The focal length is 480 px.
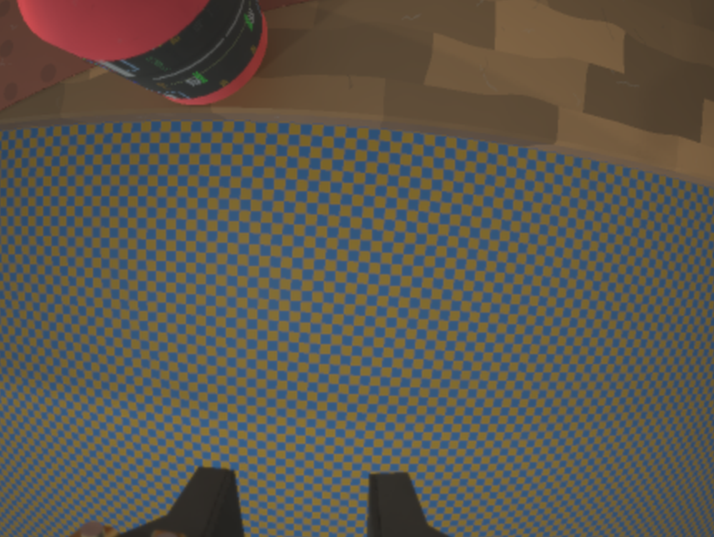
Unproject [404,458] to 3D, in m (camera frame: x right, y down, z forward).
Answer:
(0.122, 0.480, 1.140)

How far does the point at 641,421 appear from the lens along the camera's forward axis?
1.166 m

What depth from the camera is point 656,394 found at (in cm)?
115.4

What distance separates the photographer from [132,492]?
44.42 inches

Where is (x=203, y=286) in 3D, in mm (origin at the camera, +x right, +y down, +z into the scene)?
(-348, 39, 1040)

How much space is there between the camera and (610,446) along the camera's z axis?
1.174m

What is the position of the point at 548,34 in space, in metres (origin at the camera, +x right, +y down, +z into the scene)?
(0.084, -0.104, 0.182)

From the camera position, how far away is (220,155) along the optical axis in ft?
3.255

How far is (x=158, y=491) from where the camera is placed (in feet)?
3.706

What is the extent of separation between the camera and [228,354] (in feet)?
3.512

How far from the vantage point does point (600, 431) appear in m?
1.162

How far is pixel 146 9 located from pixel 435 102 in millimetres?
126

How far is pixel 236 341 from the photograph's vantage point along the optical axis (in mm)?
1066
